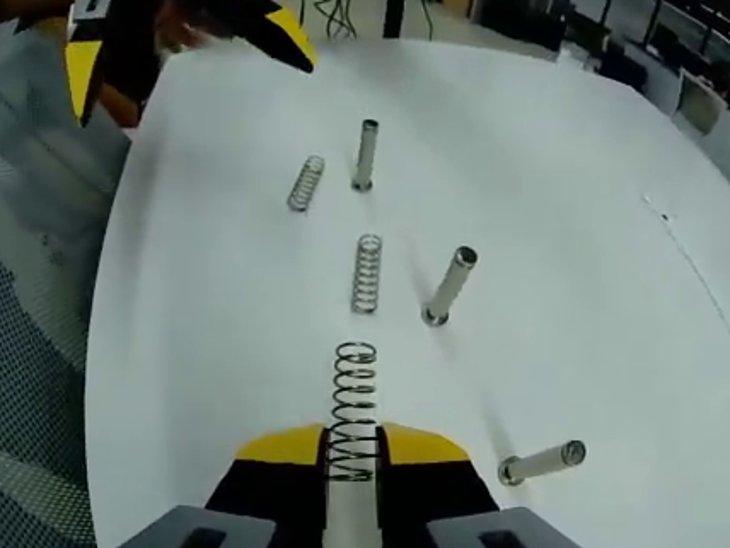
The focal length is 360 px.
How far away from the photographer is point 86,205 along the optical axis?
0.23 metres

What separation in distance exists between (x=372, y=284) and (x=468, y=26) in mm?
5026

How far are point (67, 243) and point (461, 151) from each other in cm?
36.4

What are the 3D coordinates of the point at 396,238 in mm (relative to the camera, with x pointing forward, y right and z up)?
(256, 23, 26)

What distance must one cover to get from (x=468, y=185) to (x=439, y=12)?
5.28m

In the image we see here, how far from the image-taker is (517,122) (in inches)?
16.34

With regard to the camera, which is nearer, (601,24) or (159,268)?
(159,268)

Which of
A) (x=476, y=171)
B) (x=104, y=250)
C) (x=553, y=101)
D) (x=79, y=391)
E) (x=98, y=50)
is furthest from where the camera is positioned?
(x=553, y=101)

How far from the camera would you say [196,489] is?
0.14 meters

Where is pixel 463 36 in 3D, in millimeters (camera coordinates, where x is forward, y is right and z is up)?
(3355, 1162, 2673)

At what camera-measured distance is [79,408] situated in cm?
16.5

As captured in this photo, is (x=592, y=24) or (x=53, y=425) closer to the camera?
(x=53, y=425)

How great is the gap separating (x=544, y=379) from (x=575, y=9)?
6.12m

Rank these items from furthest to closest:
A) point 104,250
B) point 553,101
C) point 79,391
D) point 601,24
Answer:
point 601,24, point 553,101, point 104,250, point 79,391

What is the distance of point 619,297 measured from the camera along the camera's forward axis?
25.1 centimetres

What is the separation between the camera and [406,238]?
0.844 feet

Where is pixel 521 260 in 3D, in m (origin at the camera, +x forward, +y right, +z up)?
(0.260, 0.120, 0.010)

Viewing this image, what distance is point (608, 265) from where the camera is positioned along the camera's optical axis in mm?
273

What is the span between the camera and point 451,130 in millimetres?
368

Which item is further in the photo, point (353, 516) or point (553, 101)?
point (553, 101)

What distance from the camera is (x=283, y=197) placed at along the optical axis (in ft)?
0.88

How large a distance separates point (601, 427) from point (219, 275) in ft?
0.88

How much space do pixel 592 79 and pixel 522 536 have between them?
40.79 inches
